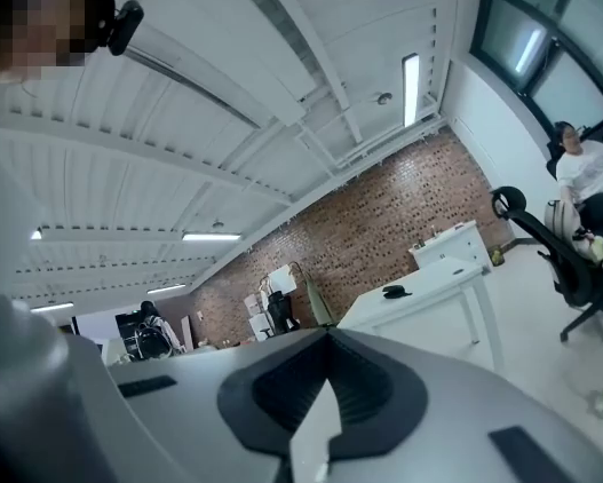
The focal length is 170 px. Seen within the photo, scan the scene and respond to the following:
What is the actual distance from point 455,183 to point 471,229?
36.26 inches

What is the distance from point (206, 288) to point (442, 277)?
6199mm

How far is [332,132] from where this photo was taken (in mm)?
2312

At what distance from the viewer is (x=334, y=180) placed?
3068 mm

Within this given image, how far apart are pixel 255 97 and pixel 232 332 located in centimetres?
549.5

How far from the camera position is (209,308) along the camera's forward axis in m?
5.307

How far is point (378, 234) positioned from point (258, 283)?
9.679ft

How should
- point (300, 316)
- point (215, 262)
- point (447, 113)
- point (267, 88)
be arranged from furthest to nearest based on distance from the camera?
point (215, 262), point (300, 316), point (447, 113), point (267, 88)

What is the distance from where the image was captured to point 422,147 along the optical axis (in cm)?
231.1

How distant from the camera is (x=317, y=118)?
199.4cm

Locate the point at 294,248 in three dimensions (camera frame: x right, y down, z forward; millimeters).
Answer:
(-144, 154, 3582)

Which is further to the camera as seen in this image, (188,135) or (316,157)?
(316,157)

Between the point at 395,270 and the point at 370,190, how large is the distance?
1.451 metres

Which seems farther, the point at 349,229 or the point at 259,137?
the point at 349,229

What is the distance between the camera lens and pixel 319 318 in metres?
2.664

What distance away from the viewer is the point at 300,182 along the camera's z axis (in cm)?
333.0

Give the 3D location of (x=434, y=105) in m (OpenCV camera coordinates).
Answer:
(1.979, -2.160, 1.816)

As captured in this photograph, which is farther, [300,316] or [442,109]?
[300,316]

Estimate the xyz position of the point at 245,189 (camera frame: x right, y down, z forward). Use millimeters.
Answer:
(-844, -773, 2518)

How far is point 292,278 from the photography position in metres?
3.113

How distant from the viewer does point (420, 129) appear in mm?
2234

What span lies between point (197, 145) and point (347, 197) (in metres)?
2.413

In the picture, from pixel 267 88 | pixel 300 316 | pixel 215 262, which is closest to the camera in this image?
pixel 267 88
